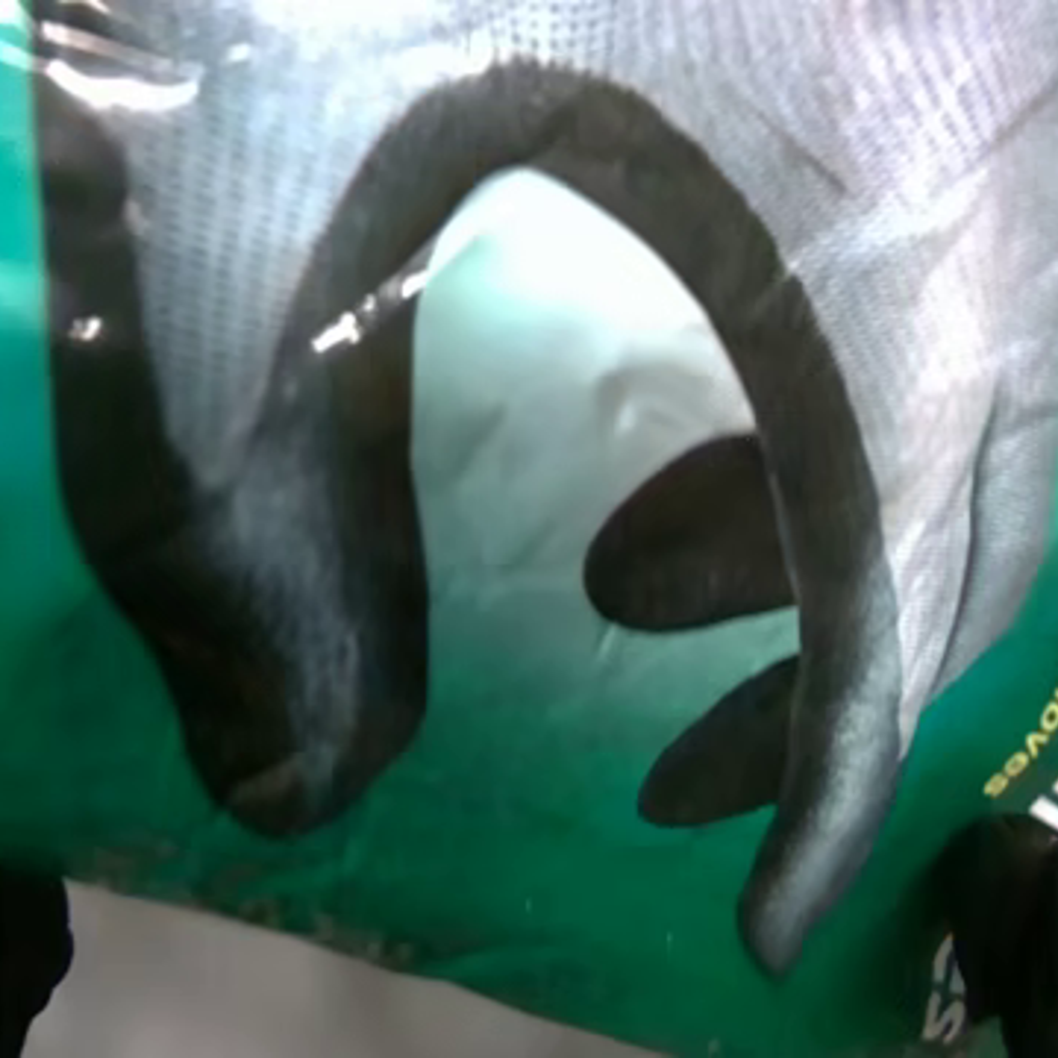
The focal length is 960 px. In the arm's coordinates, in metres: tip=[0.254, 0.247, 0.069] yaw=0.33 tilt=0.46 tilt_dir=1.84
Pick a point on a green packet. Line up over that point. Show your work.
Green packet: pixel (424, 474)
Spot straight below the gripper: (514, 868)
Error right in the image ≈ -0.006 m
Error up in the image ≈ 0.037 m
Image right, in the arm's axes = (cos(yaw), sin(yaw)) = (cos(0.33), sin(0.33)) = (0.946, 0.324)
Image up, in the arm's axes = (-sin(yaw), cos(yaw)) = (-0.324, 0.946)
Move = error right × image right + error up × image up = -0.006 × (0.946, 0.324) + 0.037 × (-0.324, 0.946) = (-0.018, 0.033) m
New position = tip + move = (0.254, 0.247) + (-0.018, 0.033) = (0.236, 0.280) m
Distance to move = √((-0.018)² + 0.033²) = 0.038 m
Lined up before moving (within 0.02 m)? 0.038 ≥ 0.02, so no
